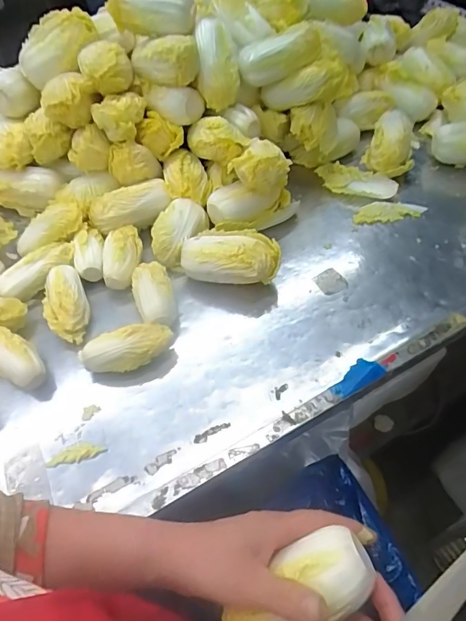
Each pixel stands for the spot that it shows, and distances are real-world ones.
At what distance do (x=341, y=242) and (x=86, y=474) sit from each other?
50.3 cm

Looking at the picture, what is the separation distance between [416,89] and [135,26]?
56.3cm

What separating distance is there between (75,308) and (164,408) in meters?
0.185

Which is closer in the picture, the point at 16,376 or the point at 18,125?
the point at 16,376

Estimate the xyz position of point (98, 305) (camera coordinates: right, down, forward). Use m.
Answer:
(-0.205, -0.007, 0.646)

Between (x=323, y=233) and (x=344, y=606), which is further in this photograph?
(x=323, y=233)

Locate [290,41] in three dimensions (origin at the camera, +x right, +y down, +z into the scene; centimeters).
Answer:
(8.8, -41.3, 65.2)

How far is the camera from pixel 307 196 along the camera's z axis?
2.512 ft

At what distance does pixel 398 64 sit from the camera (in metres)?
0.863

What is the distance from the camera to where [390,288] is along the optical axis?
2.070ft

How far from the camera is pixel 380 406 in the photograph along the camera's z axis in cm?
108.9

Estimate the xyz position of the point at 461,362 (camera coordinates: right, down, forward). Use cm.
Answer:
(61.5, 13.9, 114.5)

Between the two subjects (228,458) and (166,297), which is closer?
(228,458)

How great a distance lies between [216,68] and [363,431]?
2.883 ft

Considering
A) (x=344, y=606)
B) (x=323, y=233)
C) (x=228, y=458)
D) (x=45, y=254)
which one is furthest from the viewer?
(x=323, y=233)

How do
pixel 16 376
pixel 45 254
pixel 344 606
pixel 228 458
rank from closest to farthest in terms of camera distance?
pixel 344 606 → pixel 228 458 → pixel 16 376 → pixel 45 254

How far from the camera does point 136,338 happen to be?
1.772 feet

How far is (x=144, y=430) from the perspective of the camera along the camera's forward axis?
1.672 ft

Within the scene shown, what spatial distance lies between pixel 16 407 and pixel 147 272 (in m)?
0.247

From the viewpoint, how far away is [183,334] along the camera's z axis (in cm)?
59.9

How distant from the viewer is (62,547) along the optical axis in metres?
0.301

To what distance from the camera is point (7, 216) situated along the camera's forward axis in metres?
0.777

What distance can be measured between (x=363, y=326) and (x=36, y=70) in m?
0.666
